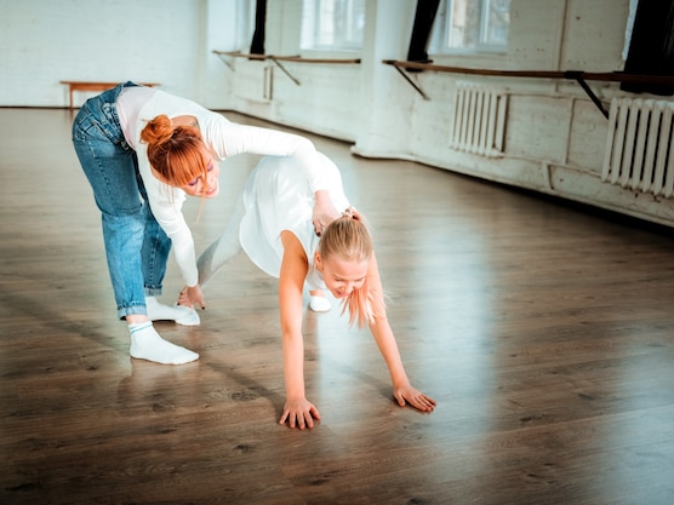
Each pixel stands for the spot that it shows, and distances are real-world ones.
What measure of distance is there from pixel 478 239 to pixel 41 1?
907 centimetres

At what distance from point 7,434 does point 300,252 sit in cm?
82

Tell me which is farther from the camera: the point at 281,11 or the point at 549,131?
the point at 281,11

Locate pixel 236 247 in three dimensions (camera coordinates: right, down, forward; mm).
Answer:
(-327, -16, 2513)

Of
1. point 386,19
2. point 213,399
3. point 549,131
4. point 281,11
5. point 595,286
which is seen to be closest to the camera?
point 213,399

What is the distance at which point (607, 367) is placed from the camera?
94.4 inches

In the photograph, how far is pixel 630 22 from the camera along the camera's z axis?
16.0ft

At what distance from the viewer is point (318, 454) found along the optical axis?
1764 millimetres

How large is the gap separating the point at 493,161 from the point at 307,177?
4450 millimetres

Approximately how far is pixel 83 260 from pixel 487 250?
1940 mm

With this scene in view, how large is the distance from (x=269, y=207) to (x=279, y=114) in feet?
26.9

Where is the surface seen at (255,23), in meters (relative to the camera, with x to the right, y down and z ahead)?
(-1.15, -3.21, 10.77)

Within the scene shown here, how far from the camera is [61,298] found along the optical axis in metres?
2.81

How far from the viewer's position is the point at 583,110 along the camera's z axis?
5.21 m

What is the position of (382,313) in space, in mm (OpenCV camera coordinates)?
(119, 158, 2015)

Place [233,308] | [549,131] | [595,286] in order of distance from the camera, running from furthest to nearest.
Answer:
[549,131]
[595,286]
[233,308]

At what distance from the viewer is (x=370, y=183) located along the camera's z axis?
579 cm

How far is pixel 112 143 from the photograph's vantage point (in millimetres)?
2157

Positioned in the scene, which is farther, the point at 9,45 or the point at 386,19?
the point at 9,45

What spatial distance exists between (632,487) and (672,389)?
66 centimetres

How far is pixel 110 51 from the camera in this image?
37.3 feet

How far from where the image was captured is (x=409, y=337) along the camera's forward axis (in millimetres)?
2599
